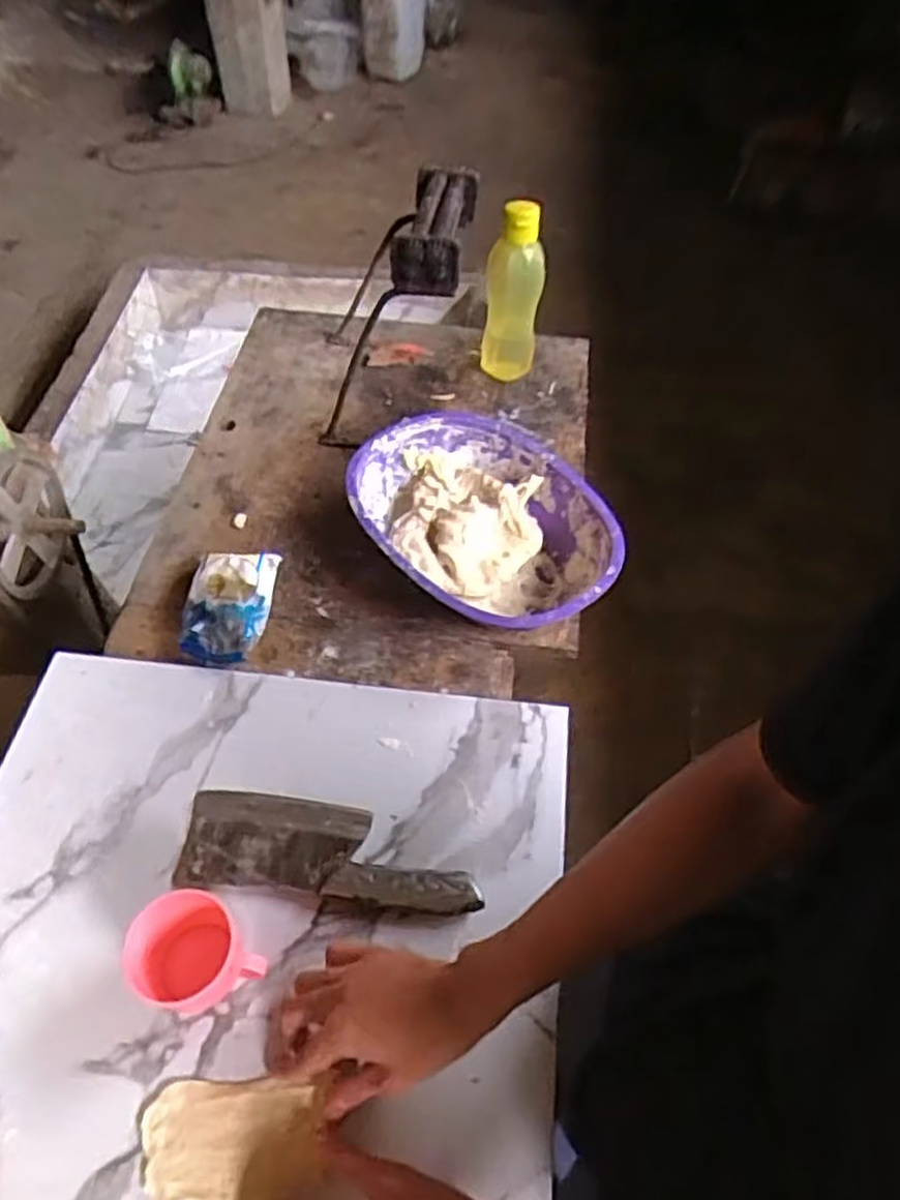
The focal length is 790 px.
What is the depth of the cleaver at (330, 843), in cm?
64.9
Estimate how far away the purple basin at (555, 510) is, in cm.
84.8
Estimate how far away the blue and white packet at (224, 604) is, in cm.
80.3
